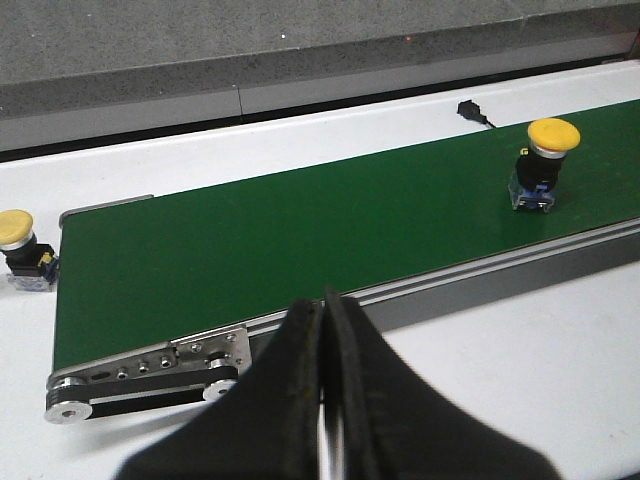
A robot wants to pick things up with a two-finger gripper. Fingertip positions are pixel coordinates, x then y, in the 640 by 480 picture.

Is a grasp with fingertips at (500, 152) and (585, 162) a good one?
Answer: Yes

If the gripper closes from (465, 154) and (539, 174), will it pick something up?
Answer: No

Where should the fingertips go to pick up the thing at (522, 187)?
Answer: [[505, 149], [580, 172]]

